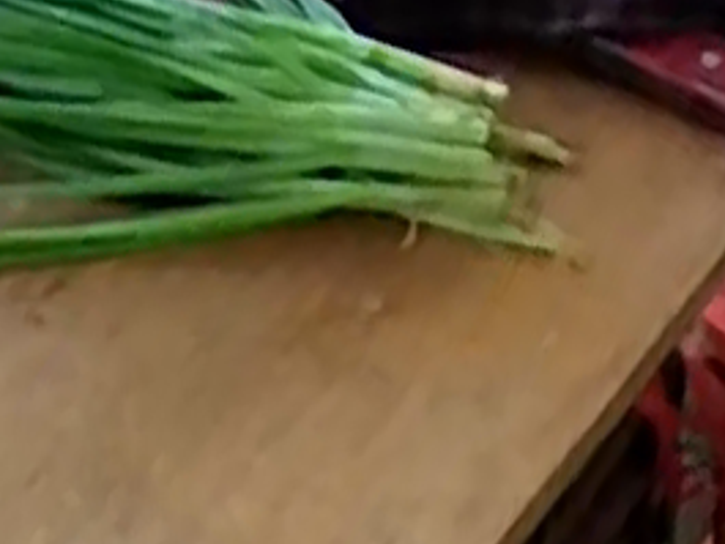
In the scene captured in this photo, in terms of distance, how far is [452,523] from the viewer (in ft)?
1.430

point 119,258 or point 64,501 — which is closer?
point 64,501

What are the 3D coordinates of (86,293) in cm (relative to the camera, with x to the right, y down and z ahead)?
(-7.9, 0.6, 50.1)

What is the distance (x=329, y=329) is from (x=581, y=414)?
2.98 inches

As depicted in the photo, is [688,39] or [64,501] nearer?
[64,501]

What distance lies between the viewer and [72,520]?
453 millimetres

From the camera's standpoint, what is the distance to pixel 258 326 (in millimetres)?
489

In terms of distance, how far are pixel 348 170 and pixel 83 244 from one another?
82 mm

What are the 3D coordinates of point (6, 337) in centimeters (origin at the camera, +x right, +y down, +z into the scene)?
(-9.9, 1.8, 49.4)

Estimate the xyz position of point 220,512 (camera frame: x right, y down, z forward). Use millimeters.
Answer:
(-36, 62, 450)

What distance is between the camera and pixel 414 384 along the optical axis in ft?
1.549

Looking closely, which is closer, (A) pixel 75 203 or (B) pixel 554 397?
(B) pixel 554 397

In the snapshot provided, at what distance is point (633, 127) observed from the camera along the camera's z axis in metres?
0.521

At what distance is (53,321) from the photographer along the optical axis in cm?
49.6

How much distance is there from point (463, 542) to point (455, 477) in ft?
0.065

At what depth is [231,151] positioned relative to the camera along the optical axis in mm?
505

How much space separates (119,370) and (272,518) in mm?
68

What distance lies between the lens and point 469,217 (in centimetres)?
49.8

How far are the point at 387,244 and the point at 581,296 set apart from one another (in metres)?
0.059

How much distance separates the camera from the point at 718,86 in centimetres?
51.7

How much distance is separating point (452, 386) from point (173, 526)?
0.084 meters
